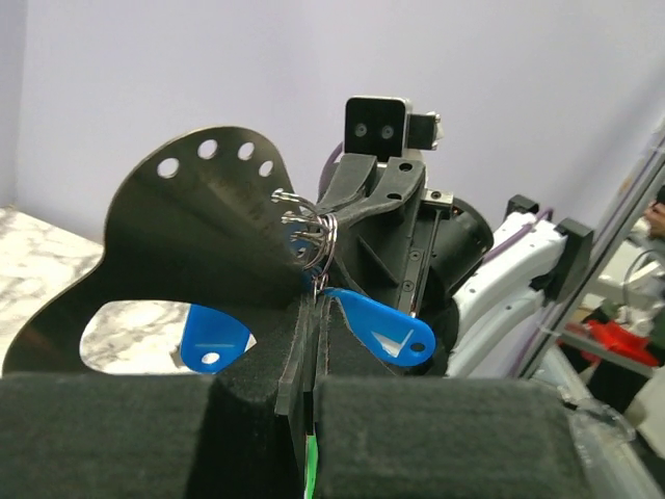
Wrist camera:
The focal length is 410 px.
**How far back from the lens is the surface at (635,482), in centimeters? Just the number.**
70.8

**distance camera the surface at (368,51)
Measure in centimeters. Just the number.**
63.4

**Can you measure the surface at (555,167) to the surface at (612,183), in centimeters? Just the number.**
9.5

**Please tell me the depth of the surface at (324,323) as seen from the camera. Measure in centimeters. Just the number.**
11.3

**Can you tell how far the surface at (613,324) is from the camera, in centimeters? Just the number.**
125.6

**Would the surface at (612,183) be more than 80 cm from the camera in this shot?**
No

